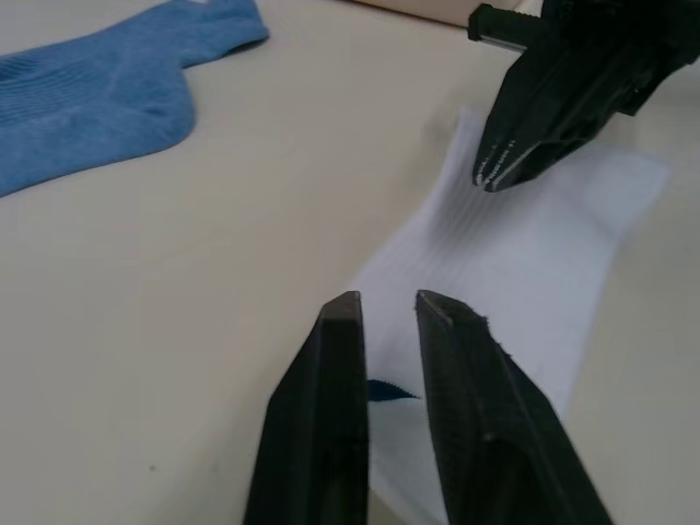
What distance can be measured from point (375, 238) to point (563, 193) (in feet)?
0.284

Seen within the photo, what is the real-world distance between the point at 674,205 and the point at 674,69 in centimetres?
6.8

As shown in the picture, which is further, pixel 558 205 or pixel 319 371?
pixel 558 205

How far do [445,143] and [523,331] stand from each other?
112 millimetres

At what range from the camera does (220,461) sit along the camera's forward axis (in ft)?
0.390

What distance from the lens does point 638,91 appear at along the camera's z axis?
154mm

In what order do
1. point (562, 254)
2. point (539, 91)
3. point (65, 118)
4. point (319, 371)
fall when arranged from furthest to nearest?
point (65, 118), point (562, 254), point (539, 91), point (319, 371)

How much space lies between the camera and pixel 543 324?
14.5cm

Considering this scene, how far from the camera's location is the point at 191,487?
114mm

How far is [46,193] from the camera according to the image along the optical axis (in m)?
0.192

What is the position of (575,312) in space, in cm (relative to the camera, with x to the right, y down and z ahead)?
(7.9, 1.8, 15.0)

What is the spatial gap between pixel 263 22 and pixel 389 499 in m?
0.310

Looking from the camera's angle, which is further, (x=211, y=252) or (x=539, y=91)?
(x=211, y=252)

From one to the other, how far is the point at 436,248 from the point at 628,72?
3.31 inches

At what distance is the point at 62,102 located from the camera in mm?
221

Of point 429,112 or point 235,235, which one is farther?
point 429,112

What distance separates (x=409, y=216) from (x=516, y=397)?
123 millimetres

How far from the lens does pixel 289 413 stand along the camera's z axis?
6.3 cm

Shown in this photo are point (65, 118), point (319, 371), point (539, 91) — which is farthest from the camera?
point (65, 118)

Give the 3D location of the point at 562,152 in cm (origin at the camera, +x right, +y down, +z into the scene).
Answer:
(7.1, -3.6, 14.3)

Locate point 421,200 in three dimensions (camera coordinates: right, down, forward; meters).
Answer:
(0.031, -0.026, 0.188)

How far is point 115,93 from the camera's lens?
0.726ft

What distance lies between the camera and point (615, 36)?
136mm
